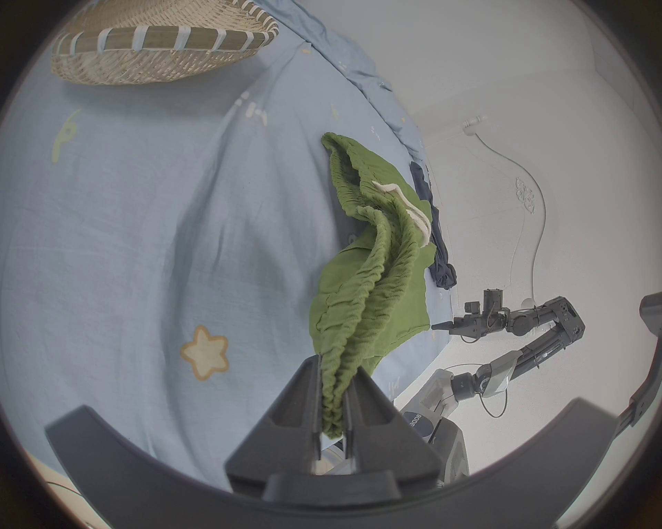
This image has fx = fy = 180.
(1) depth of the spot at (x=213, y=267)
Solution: 119 mm
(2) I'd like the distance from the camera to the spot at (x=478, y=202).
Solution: 828 mm
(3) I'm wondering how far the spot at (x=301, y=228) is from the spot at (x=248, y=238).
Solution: 62 mm
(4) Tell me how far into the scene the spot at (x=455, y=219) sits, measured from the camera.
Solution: 925 mm
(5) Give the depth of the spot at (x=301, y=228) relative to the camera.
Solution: 190 mm
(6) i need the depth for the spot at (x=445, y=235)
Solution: 955 mm
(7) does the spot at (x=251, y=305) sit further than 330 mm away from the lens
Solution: nope
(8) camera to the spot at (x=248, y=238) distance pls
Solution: 144 mm
